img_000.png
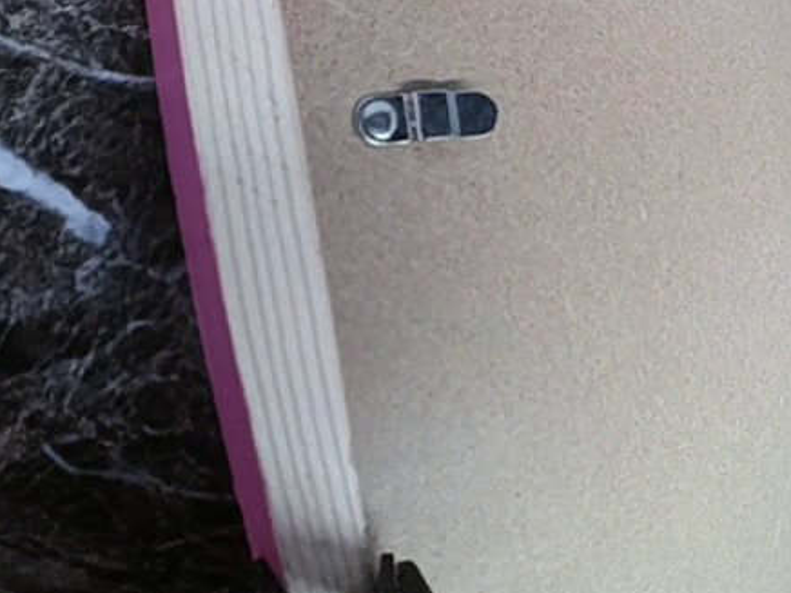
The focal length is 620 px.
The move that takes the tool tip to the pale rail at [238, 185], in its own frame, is 1 cm left, 6 cm up and 1 cm forward.
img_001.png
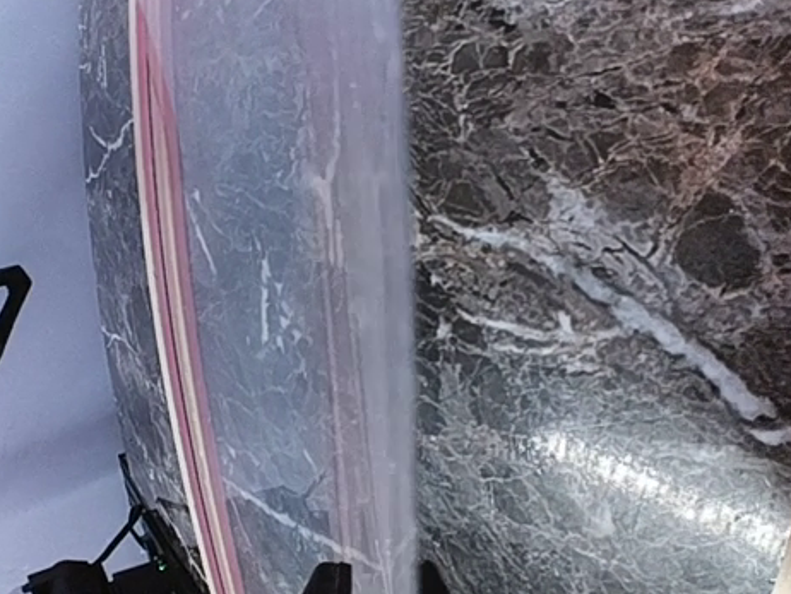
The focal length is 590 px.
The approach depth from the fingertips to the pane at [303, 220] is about 13 cm.
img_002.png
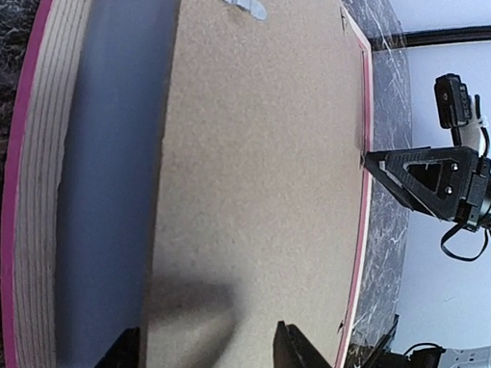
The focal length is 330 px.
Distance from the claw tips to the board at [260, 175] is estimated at 6 cm.
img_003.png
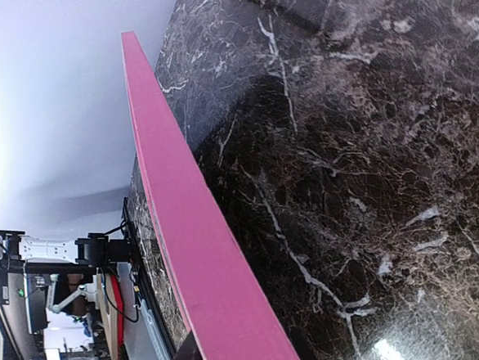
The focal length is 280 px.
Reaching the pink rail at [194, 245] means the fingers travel 1 cm left, 4 cm up and 0 cm forward.
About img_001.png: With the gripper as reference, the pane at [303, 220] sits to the left.
